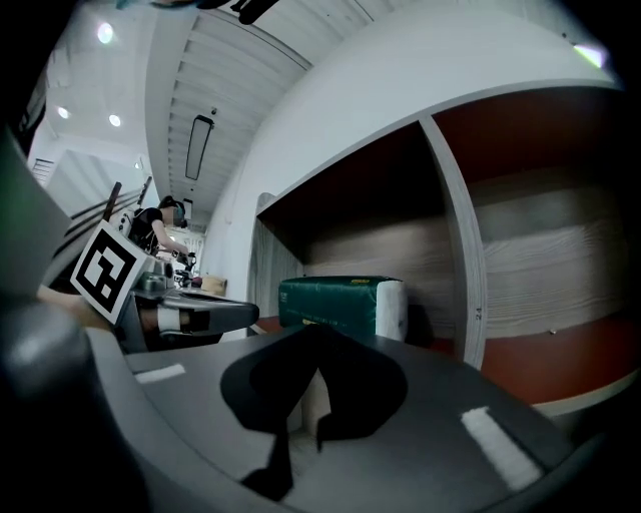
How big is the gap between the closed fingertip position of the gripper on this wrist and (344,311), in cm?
3.9

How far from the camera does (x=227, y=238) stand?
3.652 feet

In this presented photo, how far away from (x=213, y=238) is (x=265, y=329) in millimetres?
2222

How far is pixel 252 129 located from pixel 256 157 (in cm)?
102.9

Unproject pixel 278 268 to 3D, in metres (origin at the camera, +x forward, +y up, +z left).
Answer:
(0.317, -0.035, 0.093)

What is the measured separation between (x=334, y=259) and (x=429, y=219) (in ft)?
0.61

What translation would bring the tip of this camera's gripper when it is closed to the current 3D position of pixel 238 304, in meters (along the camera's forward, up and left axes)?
(0.037, -0.003, 0.081)

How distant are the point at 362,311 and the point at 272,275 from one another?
0.23m

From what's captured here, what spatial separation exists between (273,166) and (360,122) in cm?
49.3

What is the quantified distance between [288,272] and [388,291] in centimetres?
25.2

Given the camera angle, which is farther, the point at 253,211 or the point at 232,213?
the point at 232,213

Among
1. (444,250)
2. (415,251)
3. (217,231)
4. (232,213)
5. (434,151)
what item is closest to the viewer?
(434,151)

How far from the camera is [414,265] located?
0.654 feet

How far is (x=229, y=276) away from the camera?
2.900 feet

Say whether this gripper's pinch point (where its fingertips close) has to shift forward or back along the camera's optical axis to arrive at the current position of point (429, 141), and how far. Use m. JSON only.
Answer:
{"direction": "back", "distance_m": 0.018}

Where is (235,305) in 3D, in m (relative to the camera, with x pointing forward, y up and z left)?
(0.139, -0.055, 0.089)

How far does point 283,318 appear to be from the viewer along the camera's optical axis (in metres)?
0.20

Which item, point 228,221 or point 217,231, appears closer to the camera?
point 228,221

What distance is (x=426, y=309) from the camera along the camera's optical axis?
0.18 metres

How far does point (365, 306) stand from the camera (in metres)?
0.12

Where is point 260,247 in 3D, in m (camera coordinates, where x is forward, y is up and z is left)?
(0.293, 0.007, 0.124)

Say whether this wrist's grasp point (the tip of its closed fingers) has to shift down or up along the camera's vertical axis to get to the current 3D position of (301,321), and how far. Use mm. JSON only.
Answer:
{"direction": "down", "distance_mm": 32}

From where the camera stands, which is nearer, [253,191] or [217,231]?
[253,191]

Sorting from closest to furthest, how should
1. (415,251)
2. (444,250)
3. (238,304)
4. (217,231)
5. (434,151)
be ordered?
(434,151), (238,304), (444,250), (415,251), (217,231)

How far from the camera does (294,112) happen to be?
2.248 feet

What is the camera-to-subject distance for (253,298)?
26.7 cm

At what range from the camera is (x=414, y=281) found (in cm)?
19.5
